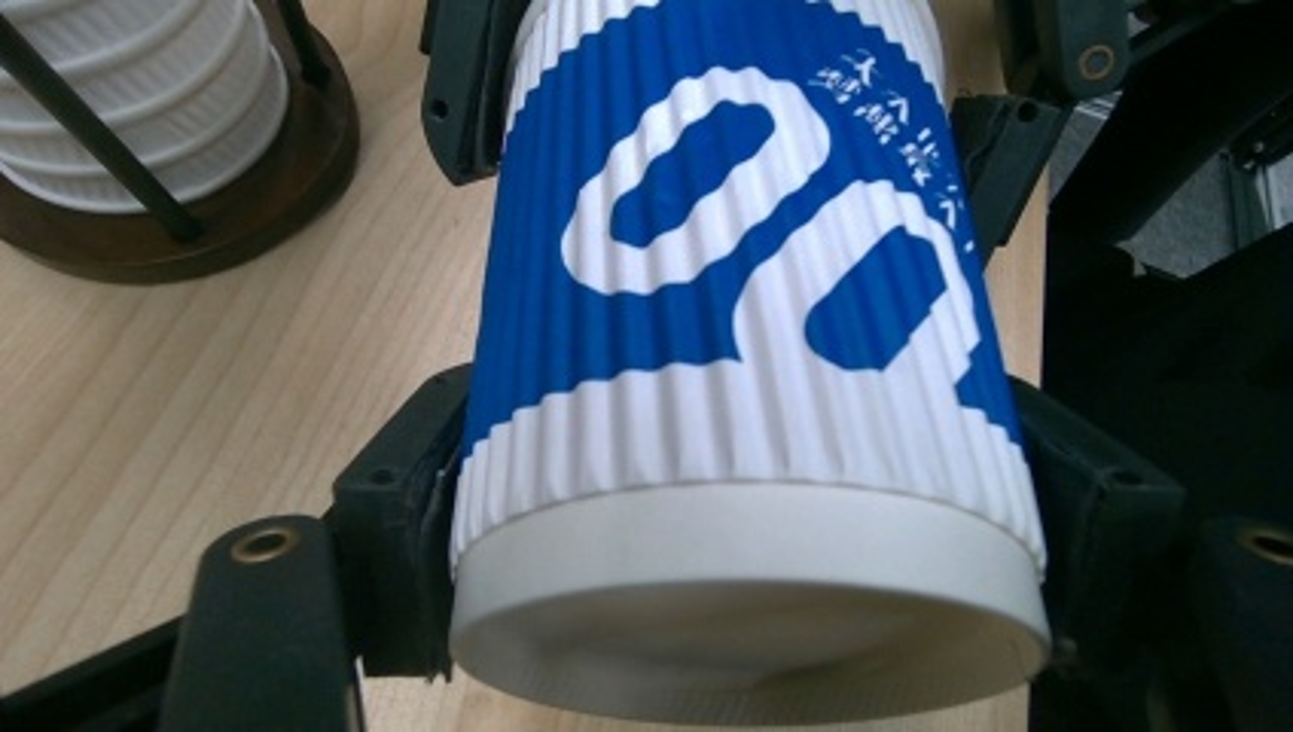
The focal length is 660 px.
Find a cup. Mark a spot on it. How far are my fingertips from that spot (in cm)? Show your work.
Where the fingertips would meet: pixel (704, 410), depth ≈ 11.4 cm
Cup: pixel (730, 382), depth ≈ 5.3 cm
Ahead = object depth - fingertip depth = 5.3 - 11.4 = -6.1 cm
Right of the fingertips ≈ -0.3 cm
Down from the fingertips ≈ -0.6 cm
Straight-line distance = sqrt(ahead^2 + right^2 + down^2) = sqrt((-6.1)^2 + (-0.3)^2 + (-0.6)^2) = 6.1 cm
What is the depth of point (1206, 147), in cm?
38.1
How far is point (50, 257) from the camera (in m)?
0.17
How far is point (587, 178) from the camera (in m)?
0.07
